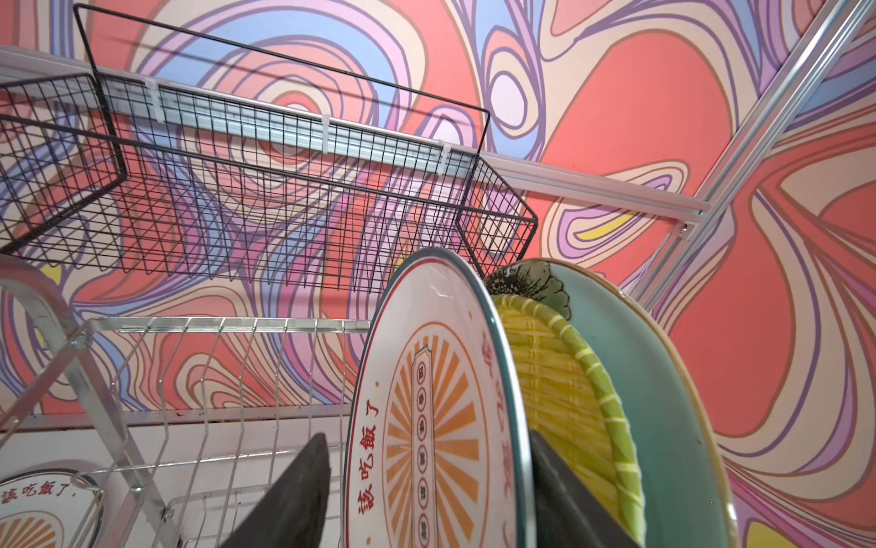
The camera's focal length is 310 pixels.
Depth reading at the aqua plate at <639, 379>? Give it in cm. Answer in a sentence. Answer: The aqua plate at <639, 379> is at a depth of 12.7 cm.
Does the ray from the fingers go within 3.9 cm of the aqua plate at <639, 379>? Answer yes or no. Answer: no
